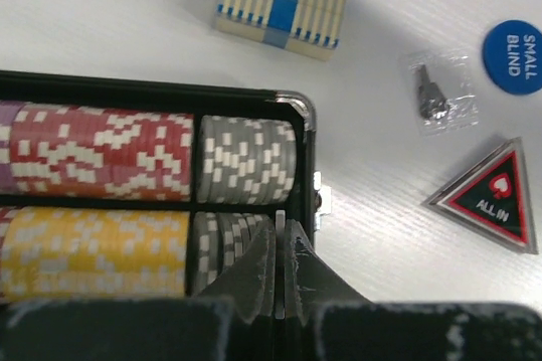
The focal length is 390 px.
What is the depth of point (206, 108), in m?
0.180
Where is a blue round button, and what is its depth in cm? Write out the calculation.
Location: (517, 52)
Edges: (517, 20), (517, 94)
Apparent size = 94 − 20 = 74 px
Real size ≈ 4.9 cm
Depth = focal length × real size / apparent size = 390 × 4.9 / 74 = 25.8 cm
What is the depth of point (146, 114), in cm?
16.6
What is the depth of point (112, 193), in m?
0.163
